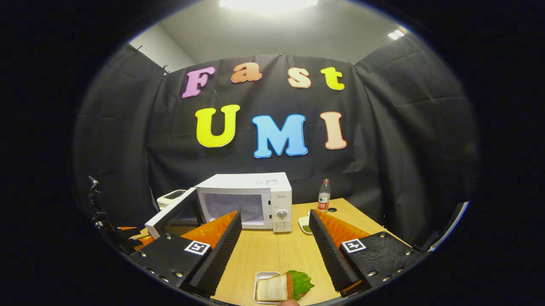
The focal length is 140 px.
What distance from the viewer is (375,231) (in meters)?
0.388

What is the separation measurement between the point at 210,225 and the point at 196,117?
909 mm

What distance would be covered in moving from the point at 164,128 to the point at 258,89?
2.511 ft

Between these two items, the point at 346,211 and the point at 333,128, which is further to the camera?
the point at 333,128

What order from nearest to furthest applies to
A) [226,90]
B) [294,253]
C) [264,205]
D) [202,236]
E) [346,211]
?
[202,236] < [294,253] < [264,205] < [346,211] < [226,90]

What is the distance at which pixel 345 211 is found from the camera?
64.2cm

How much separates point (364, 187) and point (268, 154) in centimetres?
76.1

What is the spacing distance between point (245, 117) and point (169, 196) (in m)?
0.693

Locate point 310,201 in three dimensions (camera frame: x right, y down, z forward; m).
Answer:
(0.246, 0.354, 0.857)

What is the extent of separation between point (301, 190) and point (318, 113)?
1.961 feet

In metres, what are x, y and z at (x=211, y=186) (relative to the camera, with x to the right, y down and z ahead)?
(-0.257, 0.144, 0.505)

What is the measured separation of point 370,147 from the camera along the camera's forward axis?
2.701 ft

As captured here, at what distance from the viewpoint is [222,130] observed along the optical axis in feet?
2.676

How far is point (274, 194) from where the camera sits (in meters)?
0.472

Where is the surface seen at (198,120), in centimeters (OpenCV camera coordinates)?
(-51.6, -27.2, 79.2)

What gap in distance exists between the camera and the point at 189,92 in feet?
2.499

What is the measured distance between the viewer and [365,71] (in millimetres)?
719

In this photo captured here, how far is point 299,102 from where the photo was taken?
846 mm

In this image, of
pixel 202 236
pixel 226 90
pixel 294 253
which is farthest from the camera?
pixel 226 90

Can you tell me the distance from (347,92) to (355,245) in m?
1.132

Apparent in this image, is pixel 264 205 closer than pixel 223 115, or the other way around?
pixel 264 205

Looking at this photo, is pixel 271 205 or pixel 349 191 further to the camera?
pixel 349 191

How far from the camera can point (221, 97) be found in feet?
2.641
